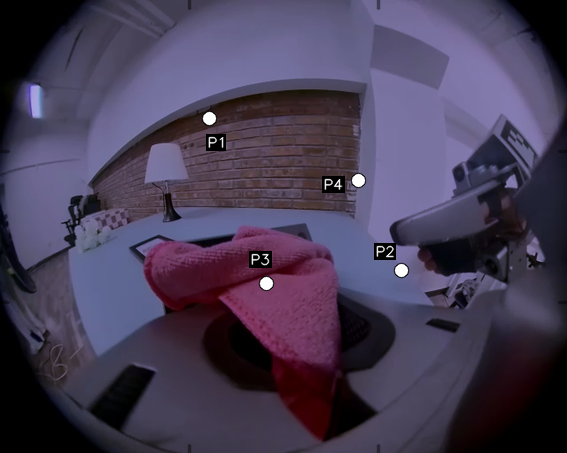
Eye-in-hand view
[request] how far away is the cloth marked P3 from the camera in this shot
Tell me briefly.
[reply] About 7.5 cm.
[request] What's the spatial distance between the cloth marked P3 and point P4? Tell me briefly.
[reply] About 73.5 cm apart.
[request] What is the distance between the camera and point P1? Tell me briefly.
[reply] Roughly 62.8 cm from the viewpoint.
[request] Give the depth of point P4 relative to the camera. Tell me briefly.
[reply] Roughly 64.3 cm from the viewpoint.
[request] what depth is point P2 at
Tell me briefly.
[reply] About 21.7 cm from the camera.
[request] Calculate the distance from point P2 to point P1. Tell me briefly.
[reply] Around 112.8 cm, point to point.
